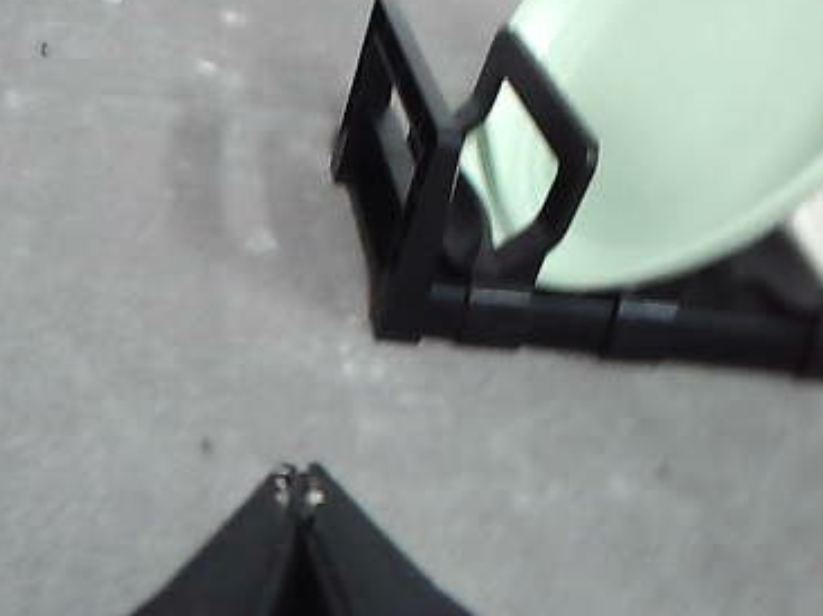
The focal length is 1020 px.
(1) Determine the left-right offset of the green plate located at column 738, row 23 from the fingertips. I need it in cm. No need to be exact.
Solution: right: 16 centimeters
(2) To point directly at the green plate located at column 738, row 23, which way does the arm need to shift in the wrist camera view, upward or downward?
Solution: up
(3) fingertips to the green plate located at column 738, row 23, forward component along the gripper's axis only? I need it in cm. No need to be exact.
Solution: 26 centimeters
